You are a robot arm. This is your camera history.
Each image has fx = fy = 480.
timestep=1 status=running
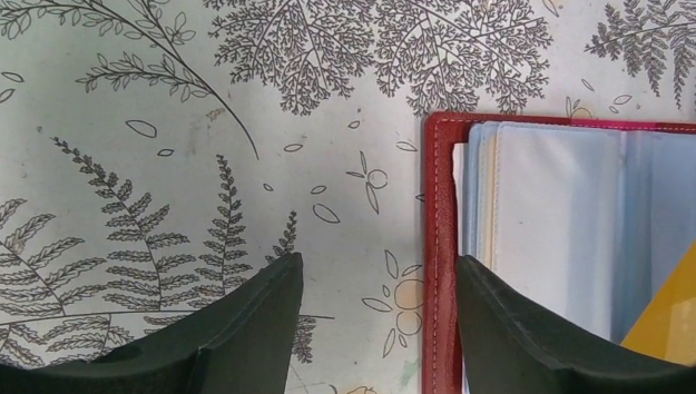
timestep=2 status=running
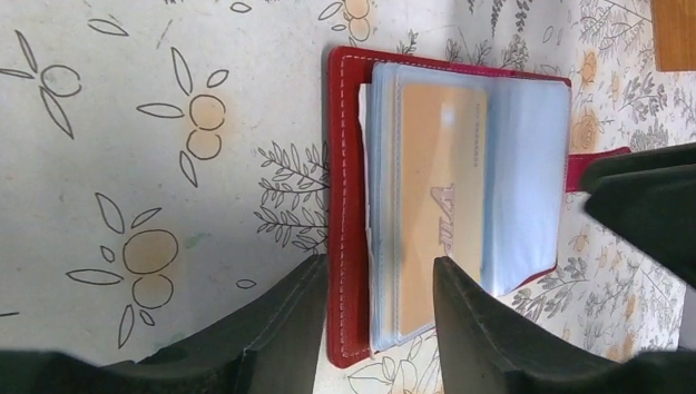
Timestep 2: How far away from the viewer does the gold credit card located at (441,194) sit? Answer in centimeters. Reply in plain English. The depth of the gold credit card located at (441,194) is 17.4 centimetres.
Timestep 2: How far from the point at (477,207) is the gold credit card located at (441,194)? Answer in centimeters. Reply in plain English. The distance of the gold credit card located at (441,194) from the point at (477,207) is about 2.6 centimetres.
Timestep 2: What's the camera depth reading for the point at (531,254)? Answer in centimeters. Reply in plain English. The point at (531,254) appears at a camera distance of 22.6 centimetres.
